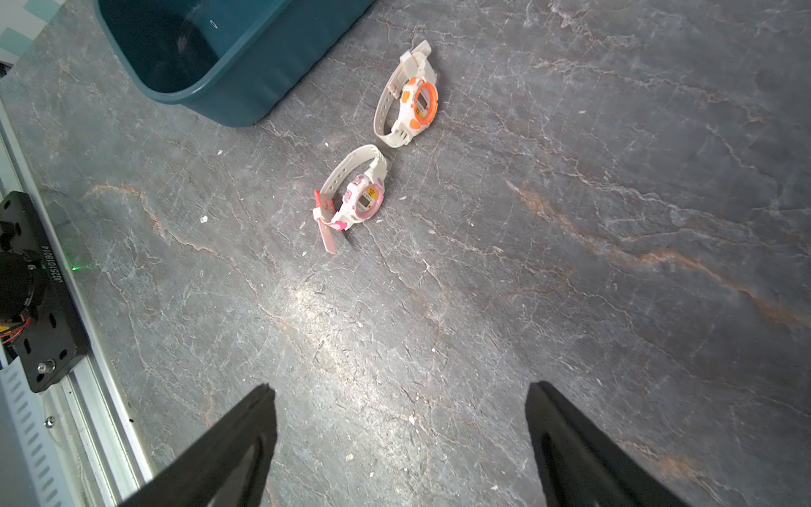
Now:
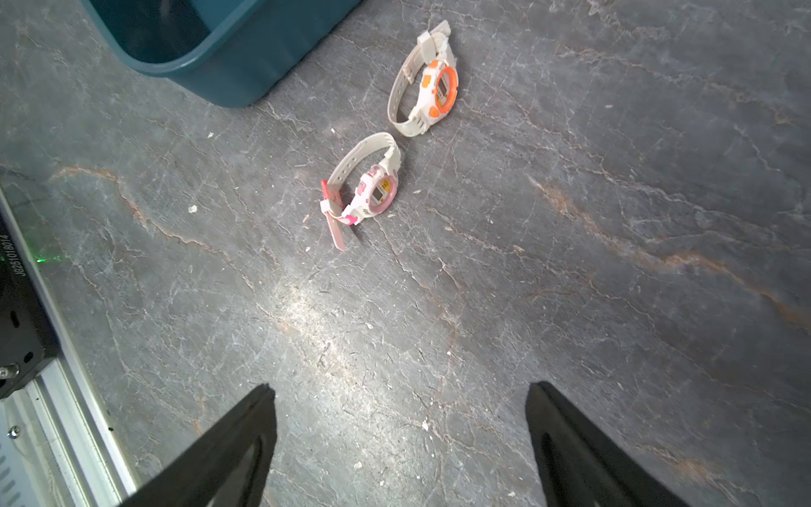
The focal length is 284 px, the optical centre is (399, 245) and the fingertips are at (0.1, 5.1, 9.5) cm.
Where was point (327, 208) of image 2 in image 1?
[319, 215]
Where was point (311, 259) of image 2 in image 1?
[307, 263]
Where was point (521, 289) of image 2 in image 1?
[500, 288]
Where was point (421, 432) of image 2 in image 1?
[408, 425]
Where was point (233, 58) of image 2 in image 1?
[236, 85]
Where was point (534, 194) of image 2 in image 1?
[512, 198]
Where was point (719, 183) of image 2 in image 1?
[693, 181]
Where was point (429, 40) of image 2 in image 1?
[410, 59]
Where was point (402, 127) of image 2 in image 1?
[386, 139]
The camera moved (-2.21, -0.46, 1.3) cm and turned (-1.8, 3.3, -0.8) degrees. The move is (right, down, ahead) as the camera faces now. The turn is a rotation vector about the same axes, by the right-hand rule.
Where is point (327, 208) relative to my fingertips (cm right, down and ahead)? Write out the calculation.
In image 1: (319, 215)
Lens distortion: small
Without the rotation = (319, 215) rotated by (1.8, -3.3, 0.8) degrees = (301, 204)
Parallax in x = 301 - 327 = -26 px
Pixels from centre = 301 - 399 = -98 px
Depth = (focal length * move right - pixels from centre * move ahead) / parallax = (284 * (-2.21) - (-98) * 1.3) / (-26) = (-627.64 - (-127.4)) / (-26) = -500.24 / (-26) = 19.2 cm
Right of the camera ~ -4.9 cm
Down from the camera ~ -2.3 cm
Offset = (right, down, depth) - fingertips = (-4.9, -2.3, 19.2) - (0.1, 5.1, 9.5) = (-5.0, -7.4, 9.7) cm
Would the fingertips close on that exact spot? no
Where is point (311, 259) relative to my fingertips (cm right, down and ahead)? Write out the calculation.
In image 1: (307, 263)
Lens distortion: small
Without the rotation = (307, 263) rotated by (1.8, -3.3, 0.8) degrees = (289, 253)
Parallax in x = 289 - 311 = -22 px
Pixels from centre = 289 - 399 = -110 px
Depth = (focal length * move right - pixels from centre * move ahead) / parallax = (284 * (-2.21) - (-110) * 1.3) / (-22) = (-627.64 - (-143)) / (-22) = -484.64 / (-22) = 22.0 cm
Right of the camera = (x - centre x) * depth / focal length = (311 - 399) * 22.0 / 284 = -6.8 cm
Down from the camera = (y - centre y) * depth / focal length = (259 - 245) * 22.0 / 284 = 1.1 cm
Offset = (right, down, depth) - fingertips = (-6.8, 1.1, 22.0) - (0.1, 5.1, 9.5) = (-6.9, -4.0, 12.5) cm
Would the fingertips close on that exact spot? no
